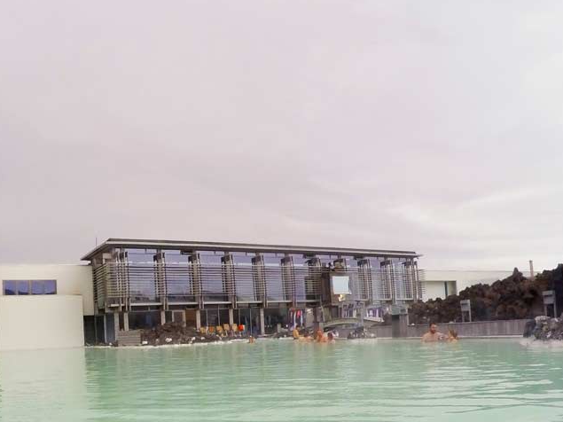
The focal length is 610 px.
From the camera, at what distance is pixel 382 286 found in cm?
5801

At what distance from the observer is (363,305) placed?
5537 cm

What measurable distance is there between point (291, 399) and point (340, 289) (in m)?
46.8

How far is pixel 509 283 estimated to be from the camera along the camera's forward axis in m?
35.7

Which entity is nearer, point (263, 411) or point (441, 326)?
point (263, 411)

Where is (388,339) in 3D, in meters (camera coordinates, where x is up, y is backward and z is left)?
(-7.09, -34.41, -5.81)

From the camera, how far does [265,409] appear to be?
703 cm

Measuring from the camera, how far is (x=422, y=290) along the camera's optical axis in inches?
2390

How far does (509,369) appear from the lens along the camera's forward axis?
1194 cm

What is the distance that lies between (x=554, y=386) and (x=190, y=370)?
8499mm

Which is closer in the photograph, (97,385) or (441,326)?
(97,385)

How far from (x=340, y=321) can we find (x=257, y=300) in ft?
30.7

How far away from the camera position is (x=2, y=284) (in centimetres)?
4447

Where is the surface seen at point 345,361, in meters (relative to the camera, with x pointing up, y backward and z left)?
(-3.93, -16.07, -1.63)

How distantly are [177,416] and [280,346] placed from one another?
80.5 feet

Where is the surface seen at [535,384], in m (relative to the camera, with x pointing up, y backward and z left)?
(-2.48, -9.12, -3.54)

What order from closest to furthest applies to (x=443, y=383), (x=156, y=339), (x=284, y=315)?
(x=443, y=383), (x=156, y=339), (x=284, y=315)

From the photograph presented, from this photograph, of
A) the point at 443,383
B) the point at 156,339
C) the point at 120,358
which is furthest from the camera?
the point at 156,339

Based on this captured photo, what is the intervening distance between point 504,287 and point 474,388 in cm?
2832

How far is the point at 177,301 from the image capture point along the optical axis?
46709 mm

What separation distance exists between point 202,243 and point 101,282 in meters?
8.48

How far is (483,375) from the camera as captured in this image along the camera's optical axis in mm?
10735

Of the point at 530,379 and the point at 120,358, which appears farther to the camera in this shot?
the point at 120,358
